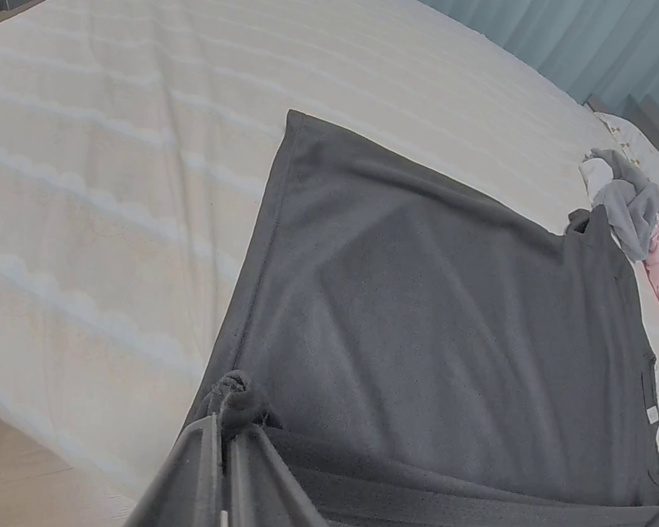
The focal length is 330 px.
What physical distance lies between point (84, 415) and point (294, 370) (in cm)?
12.3

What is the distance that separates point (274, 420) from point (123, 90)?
0.319 meters

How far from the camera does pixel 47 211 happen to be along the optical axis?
0.542ft

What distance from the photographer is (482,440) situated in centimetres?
21.5

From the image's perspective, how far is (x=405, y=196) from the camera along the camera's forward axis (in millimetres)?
303

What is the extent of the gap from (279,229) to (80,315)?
0.479ft

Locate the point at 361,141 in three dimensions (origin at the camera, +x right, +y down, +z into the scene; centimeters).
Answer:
(3.4, -11.5, 30.9)

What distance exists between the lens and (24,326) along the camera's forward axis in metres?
0.132

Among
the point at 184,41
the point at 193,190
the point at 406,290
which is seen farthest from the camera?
the point at 184,41

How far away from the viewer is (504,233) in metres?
0.342

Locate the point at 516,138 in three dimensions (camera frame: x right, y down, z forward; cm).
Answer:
(32.7, -20.4, 52.6)

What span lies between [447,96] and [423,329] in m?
0.423

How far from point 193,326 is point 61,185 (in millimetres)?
148

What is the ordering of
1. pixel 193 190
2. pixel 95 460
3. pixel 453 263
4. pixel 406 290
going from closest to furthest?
pixel 95 460
pixel 193 190
pixel 406 290
pixel 453 263

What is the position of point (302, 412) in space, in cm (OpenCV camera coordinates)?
(-1.2, 8.4, 17.7)

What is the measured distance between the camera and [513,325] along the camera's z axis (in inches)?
11.15

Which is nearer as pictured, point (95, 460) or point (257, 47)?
point (95, 460)

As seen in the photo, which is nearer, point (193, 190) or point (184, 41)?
point (193, 190)

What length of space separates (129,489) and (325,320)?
155 millimetres

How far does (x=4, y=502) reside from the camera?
0.919ft

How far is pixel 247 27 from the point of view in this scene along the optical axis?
402 millimetres

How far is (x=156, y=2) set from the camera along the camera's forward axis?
0.378 metres
